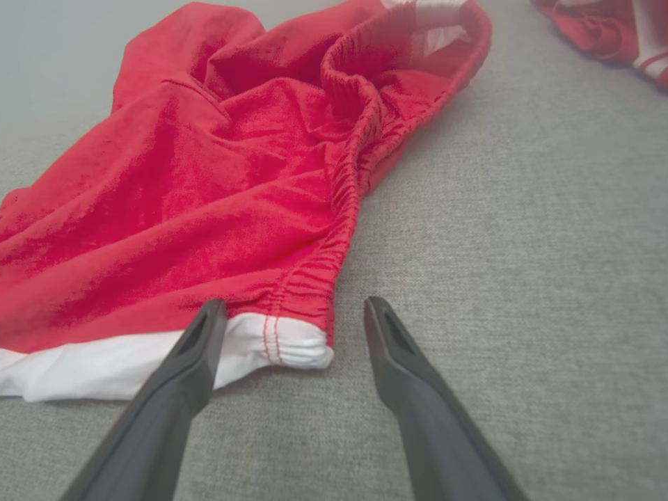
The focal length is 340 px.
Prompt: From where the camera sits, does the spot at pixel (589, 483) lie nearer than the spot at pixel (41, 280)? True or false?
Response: true

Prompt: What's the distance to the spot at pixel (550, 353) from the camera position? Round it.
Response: That's 10 cm.

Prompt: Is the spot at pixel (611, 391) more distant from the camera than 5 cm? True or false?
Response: true

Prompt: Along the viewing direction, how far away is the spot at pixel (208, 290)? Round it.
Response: The camera is 11 cm from the spot at pixel (208, 290).

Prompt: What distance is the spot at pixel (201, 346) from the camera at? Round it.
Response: It's 8 cm away.

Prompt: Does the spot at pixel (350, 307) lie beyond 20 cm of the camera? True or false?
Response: false

